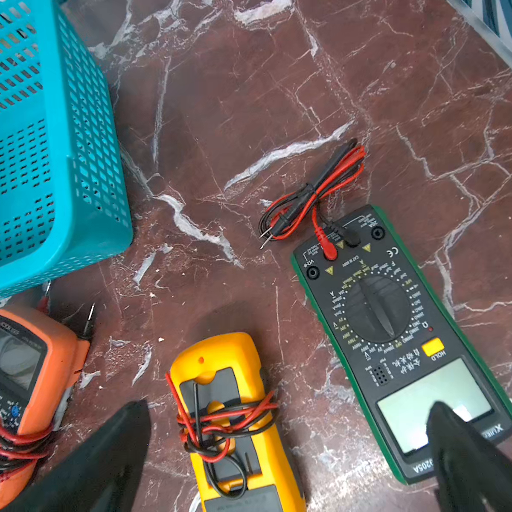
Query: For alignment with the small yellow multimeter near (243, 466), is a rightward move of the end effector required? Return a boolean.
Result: False
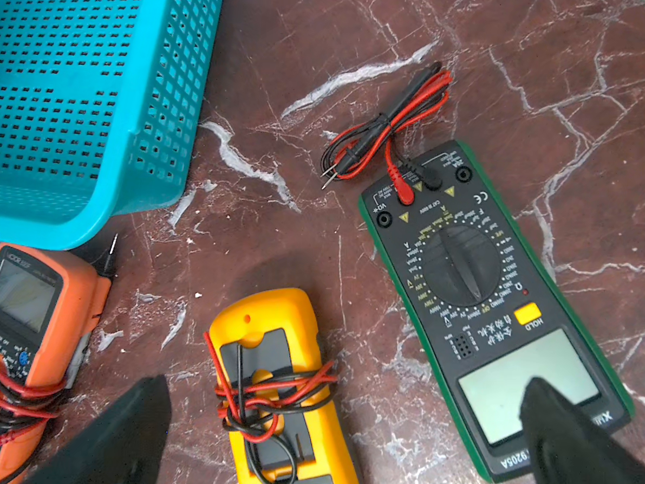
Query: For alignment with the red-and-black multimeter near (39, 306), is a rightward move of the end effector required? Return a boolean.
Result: False
